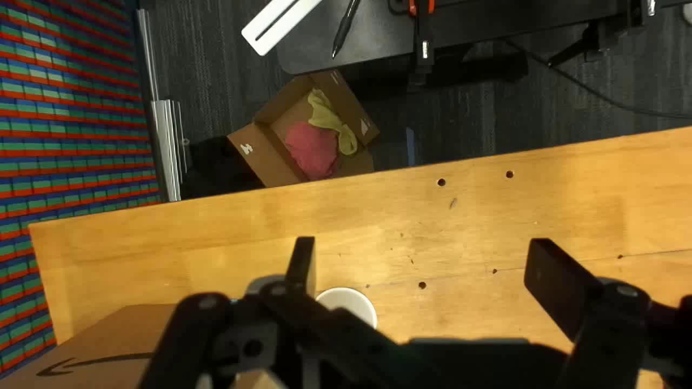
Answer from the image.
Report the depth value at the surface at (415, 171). 19.3 inches.
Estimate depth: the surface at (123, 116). 48.8 inches.
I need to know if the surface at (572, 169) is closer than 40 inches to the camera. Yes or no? Yes.
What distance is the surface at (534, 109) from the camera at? 53.7 inches.
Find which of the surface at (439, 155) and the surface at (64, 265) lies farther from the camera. The surface at (439, 155).
